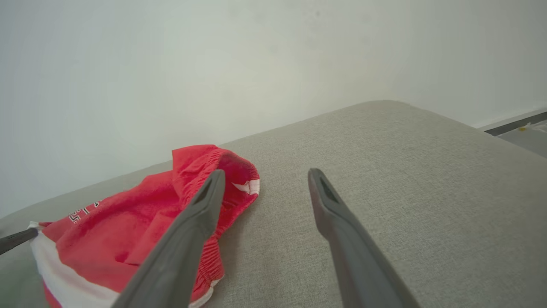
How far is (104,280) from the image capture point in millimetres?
180

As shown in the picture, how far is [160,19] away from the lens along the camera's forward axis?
0.483 m

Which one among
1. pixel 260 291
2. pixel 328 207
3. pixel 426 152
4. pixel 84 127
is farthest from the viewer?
pixel 84 127

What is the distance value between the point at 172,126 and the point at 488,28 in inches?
37.91

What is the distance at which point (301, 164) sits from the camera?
0.306 metres

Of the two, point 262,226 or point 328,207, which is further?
point 262,226

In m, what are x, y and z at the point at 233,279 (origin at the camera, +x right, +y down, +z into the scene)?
(-0.038, 0.101, 0.190)

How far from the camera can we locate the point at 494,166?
224 millimetres

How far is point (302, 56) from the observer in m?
0.555

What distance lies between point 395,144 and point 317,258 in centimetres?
21.2

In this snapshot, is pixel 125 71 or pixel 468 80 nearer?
pixel 125 71

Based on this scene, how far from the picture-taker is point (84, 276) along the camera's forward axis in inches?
7.34

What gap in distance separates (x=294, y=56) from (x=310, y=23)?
0.084 m

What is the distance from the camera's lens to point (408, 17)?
534mm

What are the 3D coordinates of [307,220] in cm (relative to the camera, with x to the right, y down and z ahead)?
(3.5, 5.4, 22.2)

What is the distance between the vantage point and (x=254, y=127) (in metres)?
0.631

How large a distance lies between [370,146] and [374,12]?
44.5cm
